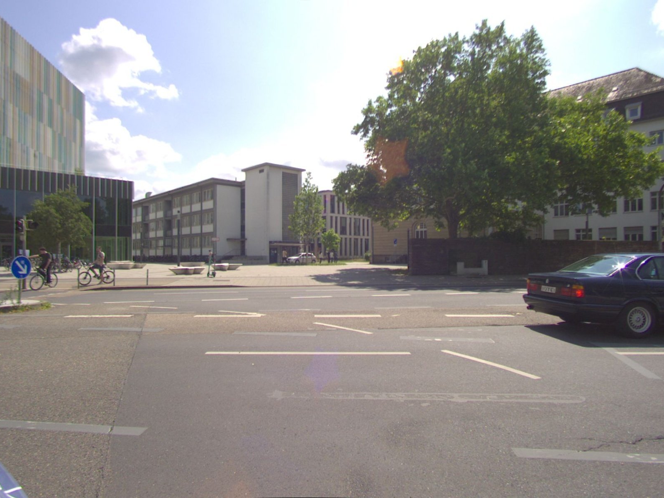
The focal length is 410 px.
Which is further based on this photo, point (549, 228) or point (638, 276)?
point (549, 228)

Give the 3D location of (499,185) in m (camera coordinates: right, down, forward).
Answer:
(9.90, -3.68, 25.23)

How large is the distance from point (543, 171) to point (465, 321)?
16690 millimetres

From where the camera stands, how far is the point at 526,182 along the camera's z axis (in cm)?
2246

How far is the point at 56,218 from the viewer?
2643 cm

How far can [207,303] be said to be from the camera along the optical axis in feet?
39.8

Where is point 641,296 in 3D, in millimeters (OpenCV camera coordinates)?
(5015, 754, 7052)

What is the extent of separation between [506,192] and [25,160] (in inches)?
2208

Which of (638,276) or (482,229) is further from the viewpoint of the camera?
(482,229)

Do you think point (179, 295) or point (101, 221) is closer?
point (179, 295)

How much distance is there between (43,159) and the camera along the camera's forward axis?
5477cm

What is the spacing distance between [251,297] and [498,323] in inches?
348

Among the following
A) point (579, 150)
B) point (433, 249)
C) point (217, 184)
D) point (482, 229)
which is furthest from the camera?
point (217, 184)

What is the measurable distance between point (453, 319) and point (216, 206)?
51.5 metres

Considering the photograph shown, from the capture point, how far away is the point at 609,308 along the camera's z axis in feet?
23.0

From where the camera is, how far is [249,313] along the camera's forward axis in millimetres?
9639

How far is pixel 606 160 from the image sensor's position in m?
23.5

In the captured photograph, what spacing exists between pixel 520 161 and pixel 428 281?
7955 millimetres

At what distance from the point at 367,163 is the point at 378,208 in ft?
11.3

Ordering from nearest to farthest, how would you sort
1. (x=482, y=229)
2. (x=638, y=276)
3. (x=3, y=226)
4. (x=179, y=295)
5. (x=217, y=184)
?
(x=638, y=276)
(x=179, y=295)
(x=482, y=229)
(x=3, y=226)
(x=217, y=184)

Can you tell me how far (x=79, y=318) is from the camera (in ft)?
28.8

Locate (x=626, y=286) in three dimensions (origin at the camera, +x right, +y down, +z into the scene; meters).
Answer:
(4.80, 0.60, 7.07)

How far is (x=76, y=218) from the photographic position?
2820cm
